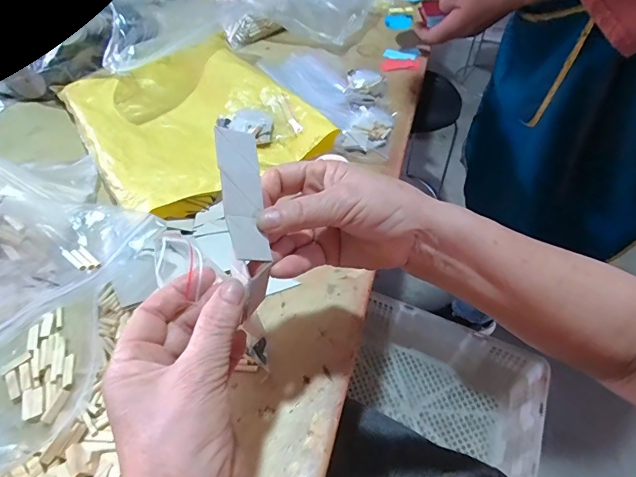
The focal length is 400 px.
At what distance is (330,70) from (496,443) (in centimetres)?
88.8

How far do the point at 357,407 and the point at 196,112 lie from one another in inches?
18.89

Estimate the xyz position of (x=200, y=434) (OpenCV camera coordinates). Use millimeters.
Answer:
(-53, 88, 182)

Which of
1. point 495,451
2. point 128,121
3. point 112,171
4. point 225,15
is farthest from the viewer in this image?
point 495,451

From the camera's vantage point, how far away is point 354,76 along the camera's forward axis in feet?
2.179

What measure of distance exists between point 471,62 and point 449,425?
183.6cm

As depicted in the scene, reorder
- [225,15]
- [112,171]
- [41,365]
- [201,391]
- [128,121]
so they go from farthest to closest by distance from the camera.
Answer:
[225,15], [128,121], [112,171], [41,365], [201,391]

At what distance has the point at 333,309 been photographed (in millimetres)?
402

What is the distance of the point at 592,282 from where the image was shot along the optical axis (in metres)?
0.300

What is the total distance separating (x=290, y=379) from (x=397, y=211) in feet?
0.613

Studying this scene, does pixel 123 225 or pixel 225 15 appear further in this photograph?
pixel 225 15

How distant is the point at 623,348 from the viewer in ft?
1.010

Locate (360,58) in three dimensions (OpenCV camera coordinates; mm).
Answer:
(78, -334, 748)

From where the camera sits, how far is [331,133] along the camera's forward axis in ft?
1.744

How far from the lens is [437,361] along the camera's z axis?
1.057m

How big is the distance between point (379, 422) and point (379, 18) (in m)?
0.774

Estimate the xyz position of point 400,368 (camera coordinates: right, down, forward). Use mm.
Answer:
(216, 339, 1055)

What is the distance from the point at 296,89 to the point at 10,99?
46.7cm

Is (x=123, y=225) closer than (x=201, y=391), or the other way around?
(x=201, y=391)

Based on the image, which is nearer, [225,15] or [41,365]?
[41,365]

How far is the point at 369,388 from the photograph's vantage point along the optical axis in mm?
1024

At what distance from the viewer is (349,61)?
74.3cm

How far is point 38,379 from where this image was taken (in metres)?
0.351
